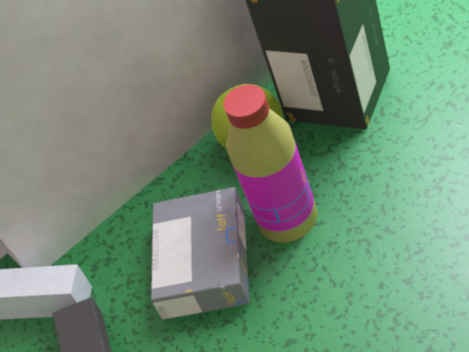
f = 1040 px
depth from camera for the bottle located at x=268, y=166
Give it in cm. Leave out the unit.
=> 73.9
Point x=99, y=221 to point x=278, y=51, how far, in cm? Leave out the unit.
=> 20.7
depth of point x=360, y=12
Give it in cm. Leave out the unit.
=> 80.5
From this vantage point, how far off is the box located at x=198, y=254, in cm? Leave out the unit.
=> 78.6
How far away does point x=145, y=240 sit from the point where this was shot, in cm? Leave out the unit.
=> 84.6
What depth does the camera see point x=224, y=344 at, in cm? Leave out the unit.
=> 76.3
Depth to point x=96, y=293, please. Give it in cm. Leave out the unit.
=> 82.5
